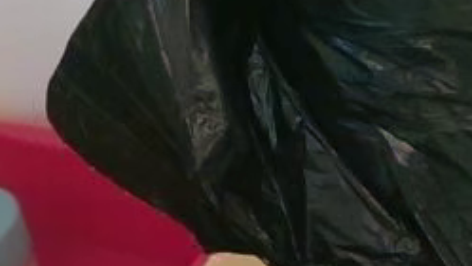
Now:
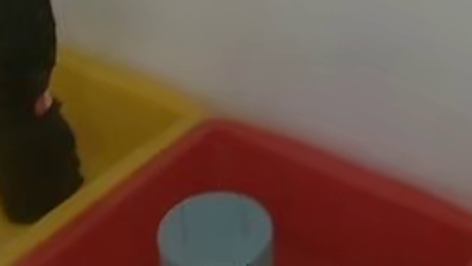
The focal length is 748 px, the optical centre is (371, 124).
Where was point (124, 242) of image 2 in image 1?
out of view
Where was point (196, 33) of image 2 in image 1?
out of view
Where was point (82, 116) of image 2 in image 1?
out of view
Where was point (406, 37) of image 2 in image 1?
hidden
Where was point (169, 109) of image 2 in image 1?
out of view
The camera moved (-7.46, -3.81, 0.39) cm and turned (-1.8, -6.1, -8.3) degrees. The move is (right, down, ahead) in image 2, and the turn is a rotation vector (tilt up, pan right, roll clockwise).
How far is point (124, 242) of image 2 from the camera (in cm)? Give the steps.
Same point in image 1: out of view, so can't triangulate
Depth: about 36.1 cm
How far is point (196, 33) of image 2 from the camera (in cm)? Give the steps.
Same point in image 1: out of view, so can't triangulate
Depth: about 42.2 cm
